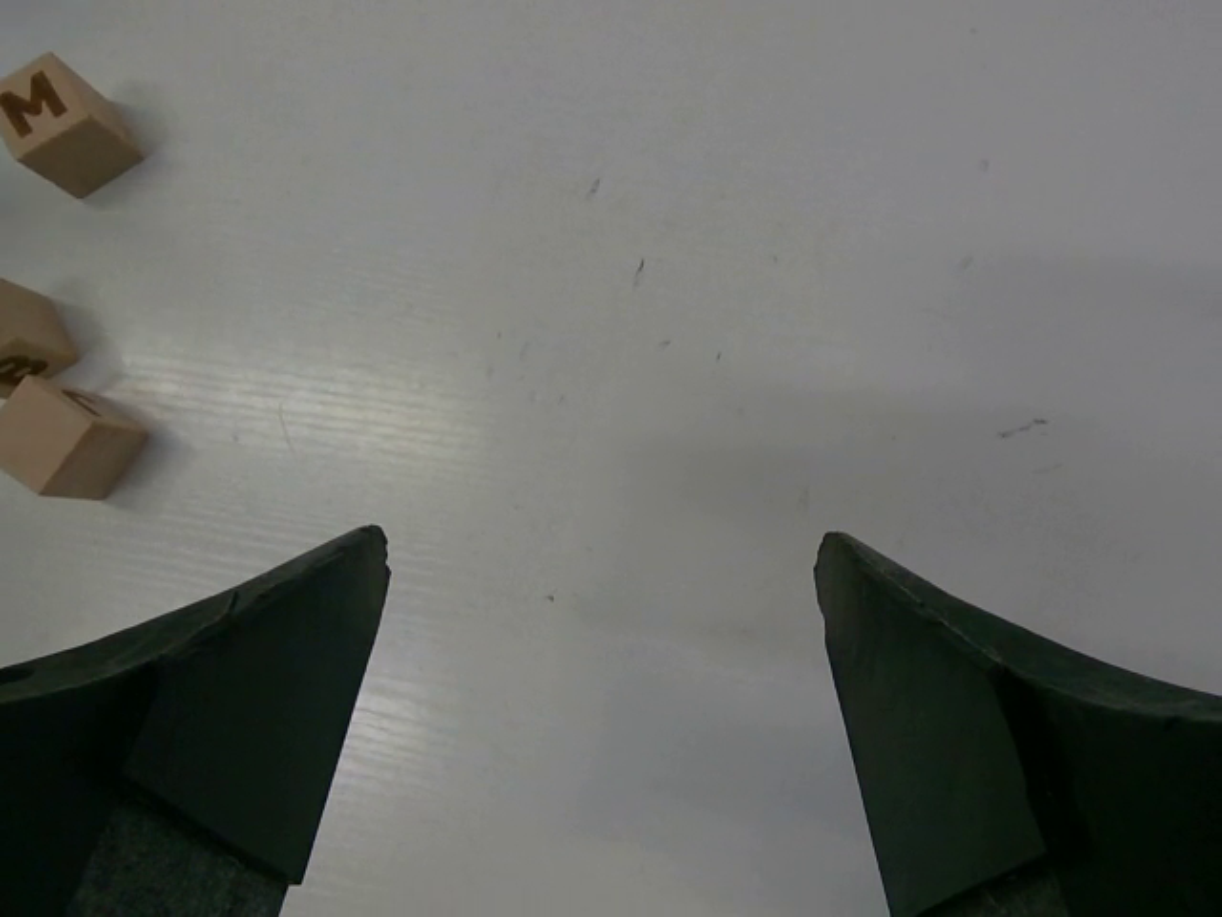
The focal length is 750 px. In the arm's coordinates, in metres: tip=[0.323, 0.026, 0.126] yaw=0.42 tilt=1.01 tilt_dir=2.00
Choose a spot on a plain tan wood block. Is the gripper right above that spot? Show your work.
Plain tan wood block: pixel (35, 344)
Going straight down, the gripper lands at: (622, 552)
Offset right in the picture ≈ -0.201 m
Offset up in the picture ≈ 0.069 m
Picture right, in the arm's axes = (cos(yaw), sin(yaw)) = (cos(0.42), sin(0.42)) = (0.913, 0.408)
Picture up, in the arm's axes = (-sin(yaw), cos(yaw)) = (-0.408, 0.913)
Move = offset right * picture right + offset up * picture up = -0.201 * (0.913, 0.408) + 0.069 * (-0.408, 0.913) = (-0.212, -0.019) m
Goal = tip + move = (0.323, 0.026) + (-0.212, -0.019) = (0.111, 0.007) m
Length of the move = sqrt((-0.212)^2 + (-0.019)^2) = 0.213 m
Lined up (within 0.02 m)? 0.213 >= 0.02, so no
